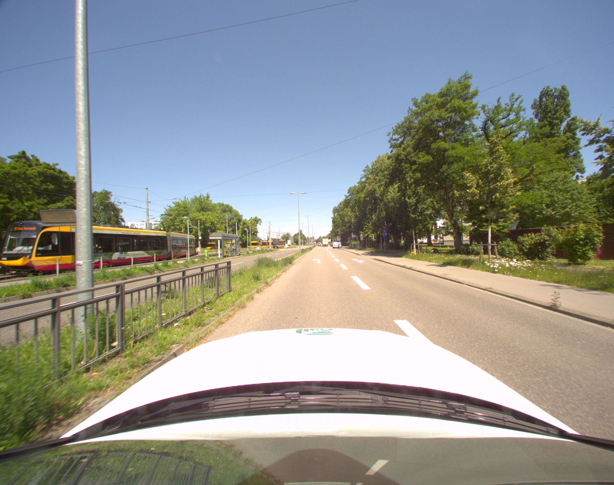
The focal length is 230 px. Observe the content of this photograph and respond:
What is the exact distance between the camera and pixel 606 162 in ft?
45.8

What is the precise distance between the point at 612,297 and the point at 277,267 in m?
12.2

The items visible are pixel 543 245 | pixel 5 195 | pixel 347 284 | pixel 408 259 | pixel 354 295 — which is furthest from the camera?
pixel 5 195

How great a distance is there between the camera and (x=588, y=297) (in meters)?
5.57

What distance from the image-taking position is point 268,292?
7.21 meters

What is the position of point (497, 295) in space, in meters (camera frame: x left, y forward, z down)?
(-5.15, 6.35, 1.49)

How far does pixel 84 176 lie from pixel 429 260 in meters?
17.6

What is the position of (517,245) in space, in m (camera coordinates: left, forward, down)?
(-13.03, 14.49, 0.30)

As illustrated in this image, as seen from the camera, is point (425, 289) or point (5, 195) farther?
point (5, 195)

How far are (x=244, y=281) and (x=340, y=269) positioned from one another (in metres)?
6.32

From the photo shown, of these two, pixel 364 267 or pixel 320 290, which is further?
pixel 364 267

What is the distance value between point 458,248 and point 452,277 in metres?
15.9

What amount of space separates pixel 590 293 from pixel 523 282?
1.62 metres

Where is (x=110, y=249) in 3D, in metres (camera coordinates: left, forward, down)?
(16.81, 19.23, 0.70)

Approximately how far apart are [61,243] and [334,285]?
744 inches

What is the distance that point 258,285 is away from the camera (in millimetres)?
7434

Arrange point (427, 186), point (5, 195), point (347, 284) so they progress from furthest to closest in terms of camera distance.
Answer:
point (5, 195) → point (427, 186) → point (347, 284)

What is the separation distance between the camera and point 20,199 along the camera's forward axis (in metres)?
29.3

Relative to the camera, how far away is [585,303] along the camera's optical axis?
16.7ft

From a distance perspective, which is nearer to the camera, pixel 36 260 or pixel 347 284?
pixel 347 284

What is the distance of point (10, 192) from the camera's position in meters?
29.4

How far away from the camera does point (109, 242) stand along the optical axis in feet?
69.0

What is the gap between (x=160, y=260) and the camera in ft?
89.0
